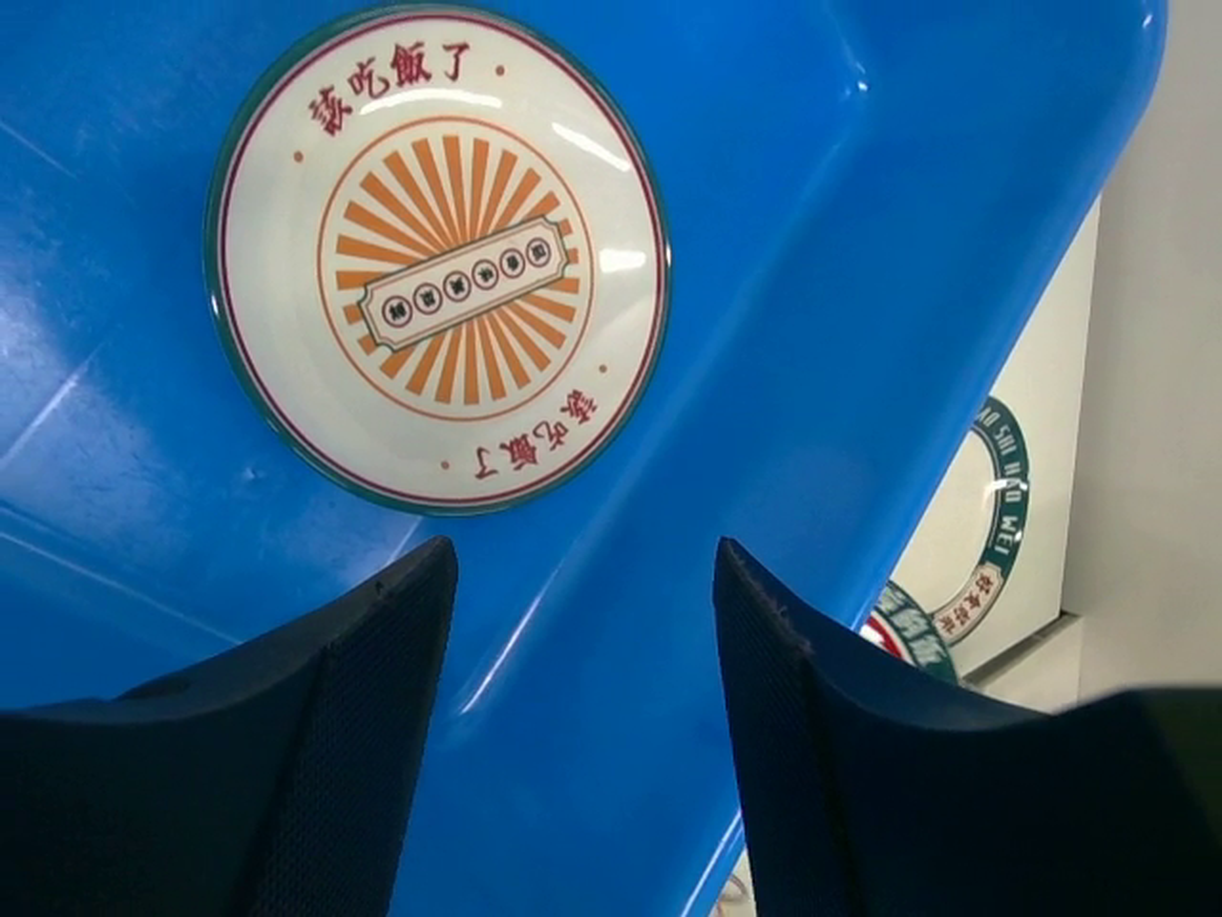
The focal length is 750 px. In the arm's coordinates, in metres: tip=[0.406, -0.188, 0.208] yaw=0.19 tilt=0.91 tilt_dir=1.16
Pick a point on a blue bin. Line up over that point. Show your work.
Blue bin: at (881, 170)
Going straight down, the gripper lands at: (335, 445)
Gap right in the image ≈ 0.279 m
Gap up in the image ≈ 0.129 m
Image right, in the arm's axes = (cos(yaw), sin(yaw)) = (cos(0.19), sin(0.19)) = (0.982, 0.189)
Image up, in the arm's axes = (-sin(yaw), cos(yaw)) = (-0.189, 0.982)
Move = gap right × image right + gap up × image up = 0.279 × (0.982, 0.189) + 0.129 × (-0.189, 0.982) = (0.250, 0.179) m
Goal = tip + move = (0.406, -0.188) + (0.250, 0.179) = (0.656, -0.009) m
Distance to move = √(0.250² + 0.179²) = 0.307 m
Lined up before moving (within 0.02 m)? 0.307 ≥ 0.02, so no
